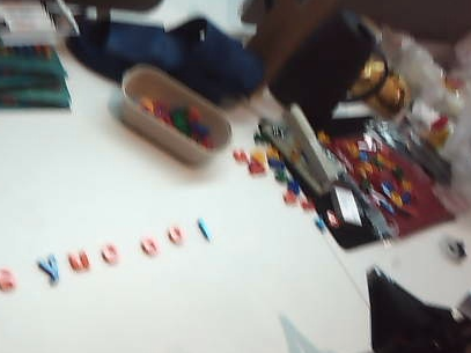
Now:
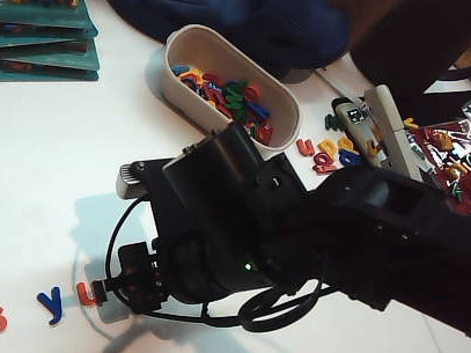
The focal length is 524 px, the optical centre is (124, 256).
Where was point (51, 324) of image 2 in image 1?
[51, 286]
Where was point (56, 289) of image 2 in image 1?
[51, 256]
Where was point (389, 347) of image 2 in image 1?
[324, 303]
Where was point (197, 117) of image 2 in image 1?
[152, 135]
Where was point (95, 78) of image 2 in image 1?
[68, 108]
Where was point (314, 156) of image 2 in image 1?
[248, 165]
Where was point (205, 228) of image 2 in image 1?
moved
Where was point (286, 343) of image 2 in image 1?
[240, 300]
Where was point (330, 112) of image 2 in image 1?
[257, 131]
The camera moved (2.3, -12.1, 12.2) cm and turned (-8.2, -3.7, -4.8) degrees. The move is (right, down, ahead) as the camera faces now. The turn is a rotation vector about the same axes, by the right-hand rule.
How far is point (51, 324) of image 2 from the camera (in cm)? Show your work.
Match in image 1: (51, 286)
Lens distortion: small
Corrected for the turn = (51, 286) rotated by (8.2, 3.7, 4.8) degrees = (86, 206)
Shift in y = 206 - 324 = -118 px
Pixels from centre = 206 - 256 = -50 px
Depth = (focal length × move down - pixels from centre × move ahead) / shift = (524 × (-12.1) - (-50) × 12.2) / (-118) = (-6340.4 - (-610)) / (-118) = -5730.4 / (-118) = 48.6 cm
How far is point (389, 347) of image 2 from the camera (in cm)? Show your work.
Match in image 1: (324, 303)
Lens distortion: small
Corrected for the turn = (324, 303) rotated by (8.2, 3.7, 4.8) degrees = (361, 247)
Shift in y = 247 - 347 = -100 px
Pixels from centre = 247 - 256 = -9 px
Depth = (focal length × move down - pixels from centre × move ahead) / shift = (524 × (-12.1) - (-9) × 12.2) / (-100) = (-6340.4 - (-109.8)) / (-100) = -6230.6 / (-100) = 62.3 cm
